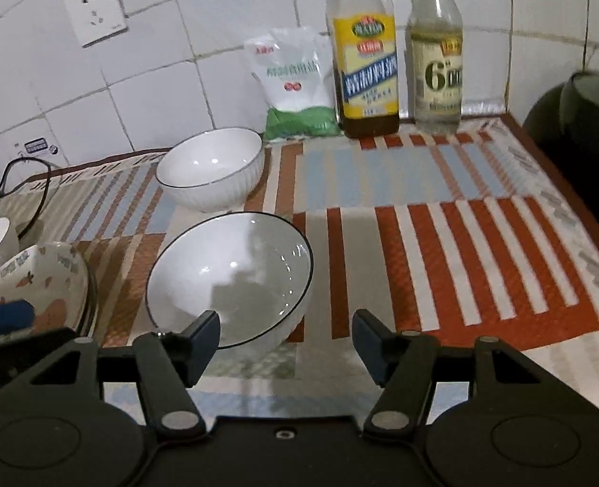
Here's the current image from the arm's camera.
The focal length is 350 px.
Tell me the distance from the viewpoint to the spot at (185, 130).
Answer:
515 mm
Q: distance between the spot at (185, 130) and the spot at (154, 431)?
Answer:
530 mm
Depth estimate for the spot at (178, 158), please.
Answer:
390 mm
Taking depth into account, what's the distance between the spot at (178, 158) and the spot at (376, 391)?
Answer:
325 mm
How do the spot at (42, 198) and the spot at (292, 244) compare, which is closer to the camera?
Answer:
the spot at (292, 244)
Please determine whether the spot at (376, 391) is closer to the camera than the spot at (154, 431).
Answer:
no
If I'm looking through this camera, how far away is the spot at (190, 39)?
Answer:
413 mm
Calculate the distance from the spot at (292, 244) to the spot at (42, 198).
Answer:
531 mm
